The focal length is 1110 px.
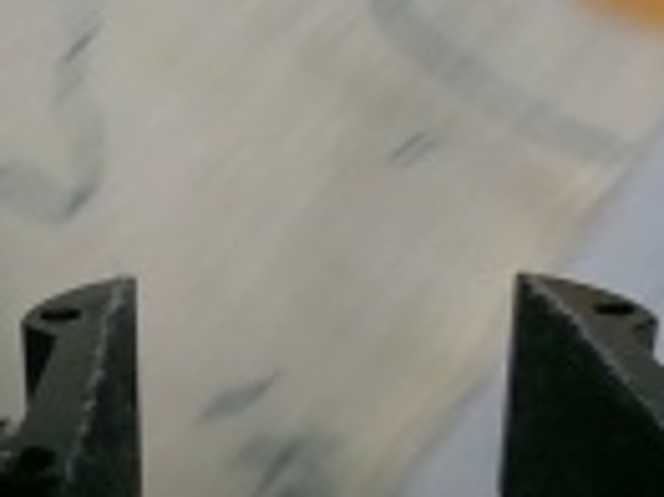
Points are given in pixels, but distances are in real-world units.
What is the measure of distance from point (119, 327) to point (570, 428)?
4.0 centimetres

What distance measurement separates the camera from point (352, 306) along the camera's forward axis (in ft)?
0.473

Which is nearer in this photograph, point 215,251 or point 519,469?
point 519,469

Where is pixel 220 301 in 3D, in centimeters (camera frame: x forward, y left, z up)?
(14.3, 1.5, -0.7)

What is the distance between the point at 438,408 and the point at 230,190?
43 mm

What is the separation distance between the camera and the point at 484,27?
17.6 centimetres

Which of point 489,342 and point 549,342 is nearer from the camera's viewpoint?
point 549,342

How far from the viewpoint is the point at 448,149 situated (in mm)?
161

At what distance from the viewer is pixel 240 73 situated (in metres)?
0.167

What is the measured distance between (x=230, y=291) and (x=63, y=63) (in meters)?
0.049

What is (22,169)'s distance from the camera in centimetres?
15.4

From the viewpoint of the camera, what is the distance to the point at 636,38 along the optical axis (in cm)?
17.7

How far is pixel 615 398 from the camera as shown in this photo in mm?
85

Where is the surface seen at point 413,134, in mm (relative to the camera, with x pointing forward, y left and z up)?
(163, -11, 16)

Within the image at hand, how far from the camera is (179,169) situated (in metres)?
0.156

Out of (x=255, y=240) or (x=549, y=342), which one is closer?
(x=549, y=342)

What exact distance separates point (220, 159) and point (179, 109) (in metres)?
0.011

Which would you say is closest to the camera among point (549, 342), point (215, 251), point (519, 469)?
point (549, 342)

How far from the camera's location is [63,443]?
0.074 meters

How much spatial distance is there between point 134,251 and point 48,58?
3.9 cm

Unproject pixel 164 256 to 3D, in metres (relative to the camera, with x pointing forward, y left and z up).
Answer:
(0.147, 0.023, -0.001)

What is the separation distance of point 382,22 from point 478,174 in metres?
0.033

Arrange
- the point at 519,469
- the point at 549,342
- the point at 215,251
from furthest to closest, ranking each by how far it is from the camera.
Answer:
1. the point at 215,251
2. the point at 519,469
3. the point at 549,342
